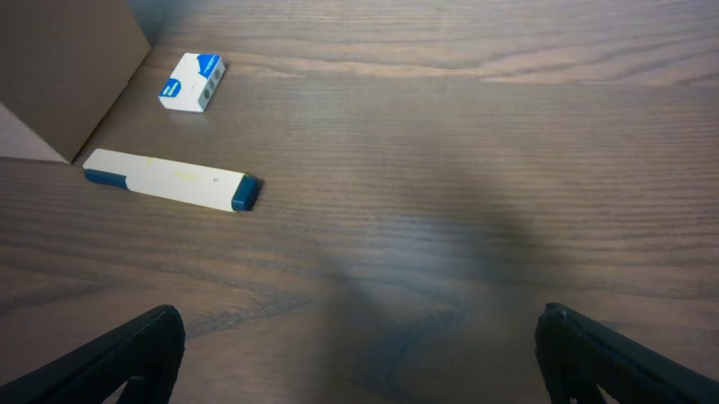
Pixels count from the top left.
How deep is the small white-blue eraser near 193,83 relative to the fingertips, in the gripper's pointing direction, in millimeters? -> Still 215 mm.
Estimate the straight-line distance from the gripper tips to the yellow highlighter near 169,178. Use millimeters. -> I estimate 184 mm.
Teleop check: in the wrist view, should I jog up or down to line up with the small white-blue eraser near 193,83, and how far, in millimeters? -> Should be 38 mm up.
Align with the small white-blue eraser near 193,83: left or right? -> Left, judging by the image.
